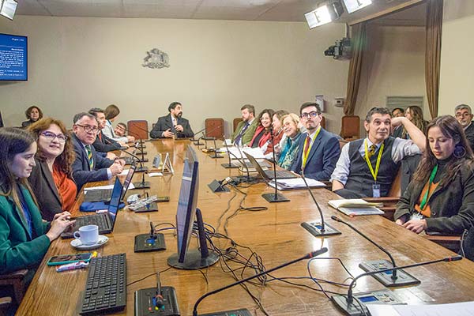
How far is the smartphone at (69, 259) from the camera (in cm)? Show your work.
Edge pixels: (47, 261), (92, 255)
Physical size across the line of sight ≈ 16.5 cm
Size in pixels = sqrt((92 - 47)^2 + (261 - 255)^2) = 45 px
Focal length ≈ 420 px
Distance = focal length * physical size / size in pixels = 420 * 16.5 / 45 = 154.0 cm
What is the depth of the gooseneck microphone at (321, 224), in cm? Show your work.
Edge pixels: (300, 174), (339, 234)
Physical size across the line of sight ≈ 30.7 cm
Size in pixels = sqrt((339 - 300)^2 + (234 - 174)^2) = 72 px
Distance = focal length * physical size / size in pixels = 420 * 30.7 / 72 = 179.1 cm
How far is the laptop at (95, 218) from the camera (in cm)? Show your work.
Edge pixels: (63, 238), (121, 183)
Physical size across the line of sight ≈ 37.5 cm
Size in pixels = sqrt((121 - 63)^2 + (238 - 183)^2) = 80 px
Distance = focal length * physical size / size in pixels = 420 * 37.5 / 80 = 196.9 cm
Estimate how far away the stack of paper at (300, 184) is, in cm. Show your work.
Edge pixels: (270, 186), (321, 182)
Physical size across the line of sight ≈ 34.0 cm
Size in pixels = sqrt((321 - 270)^2 + (186 - 182)^2) = 51 px
Distance = focal length * physical size / size in pixels = 420 * 34.0 / 51 = 280.0 cm
